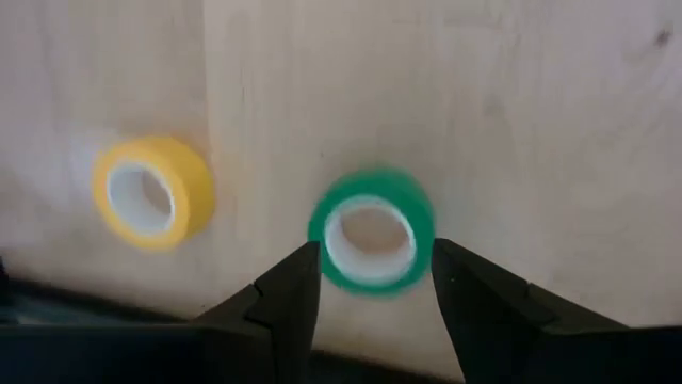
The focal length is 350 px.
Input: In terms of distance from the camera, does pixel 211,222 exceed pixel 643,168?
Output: yes
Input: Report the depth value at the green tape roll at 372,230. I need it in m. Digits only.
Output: 0.186
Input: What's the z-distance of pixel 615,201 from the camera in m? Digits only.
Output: 0.155
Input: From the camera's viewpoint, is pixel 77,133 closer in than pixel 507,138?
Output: no
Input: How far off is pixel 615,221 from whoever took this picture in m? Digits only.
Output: 0.158
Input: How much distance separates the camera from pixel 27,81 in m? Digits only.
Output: 0.208
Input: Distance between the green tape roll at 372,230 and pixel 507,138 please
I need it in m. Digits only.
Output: 0.081
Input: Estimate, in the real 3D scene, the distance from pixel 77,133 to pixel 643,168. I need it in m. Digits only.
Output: 0.304
